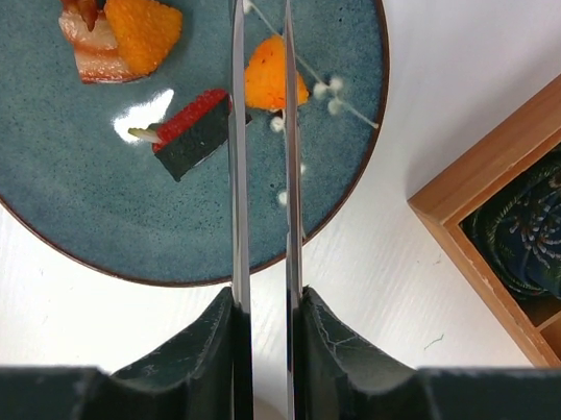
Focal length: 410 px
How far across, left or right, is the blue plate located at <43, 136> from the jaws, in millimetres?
My estimate is 118 millimetres left.
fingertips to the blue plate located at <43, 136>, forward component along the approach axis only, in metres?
That'd be 0.10 metres.
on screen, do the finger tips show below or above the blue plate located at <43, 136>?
In the frame, the finger tips are below the blue plate located at <43, 136>.
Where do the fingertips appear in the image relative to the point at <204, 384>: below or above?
The fingertips appear above the point at <204, 384> in the image.
